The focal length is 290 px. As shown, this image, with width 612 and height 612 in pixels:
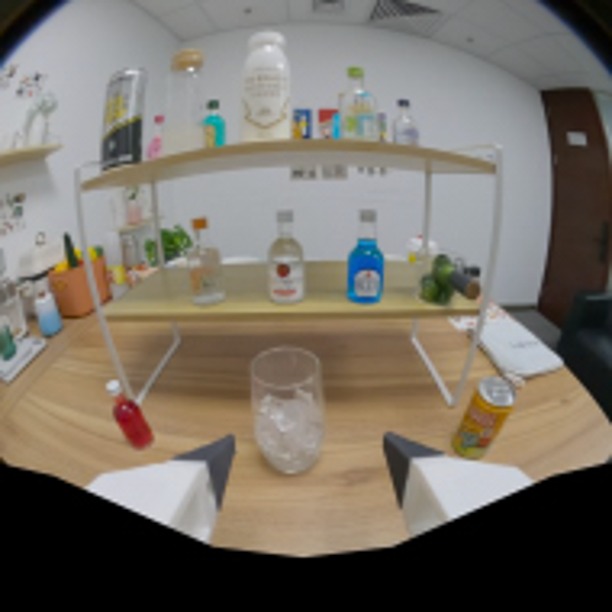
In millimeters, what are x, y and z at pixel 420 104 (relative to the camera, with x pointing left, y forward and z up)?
(-898, 1628, 1570)

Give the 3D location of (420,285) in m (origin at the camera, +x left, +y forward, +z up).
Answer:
(-0.132, 0.307, 0.024)

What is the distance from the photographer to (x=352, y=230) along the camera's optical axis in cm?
205.3

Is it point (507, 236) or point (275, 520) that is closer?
point (275, 520)

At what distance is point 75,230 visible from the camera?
911mm

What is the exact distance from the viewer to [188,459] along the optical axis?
0.094 meters

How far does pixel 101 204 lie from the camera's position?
42.42 inches

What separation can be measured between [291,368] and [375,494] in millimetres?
166

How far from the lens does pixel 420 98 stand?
63.05 inches

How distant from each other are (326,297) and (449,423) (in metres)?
0.242

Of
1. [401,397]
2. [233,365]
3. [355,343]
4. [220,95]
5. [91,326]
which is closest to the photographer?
[401,397]

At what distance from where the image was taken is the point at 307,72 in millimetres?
1550

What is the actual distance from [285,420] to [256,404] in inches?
1.20

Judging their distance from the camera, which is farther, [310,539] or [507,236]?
[507,236]

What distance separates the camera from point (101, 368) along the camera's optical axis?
432 mm

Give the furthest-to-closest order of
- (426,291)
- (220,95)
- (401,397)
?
1. (220,95)
2. (401,397)
3. (426,291)

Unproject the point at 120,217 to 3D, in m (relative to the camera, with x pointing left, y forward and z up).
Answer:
(1.018, 1.248, 0.488)

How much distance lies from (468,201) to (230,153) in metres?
2.343

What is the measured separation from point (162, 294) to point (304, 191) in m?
1.794

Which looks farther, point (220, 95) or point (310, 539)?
point (220, 95)

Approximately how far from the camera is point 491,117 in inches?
62.93

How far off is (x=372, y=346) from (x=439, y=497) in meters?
0.463

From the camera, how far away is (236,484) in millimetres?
256
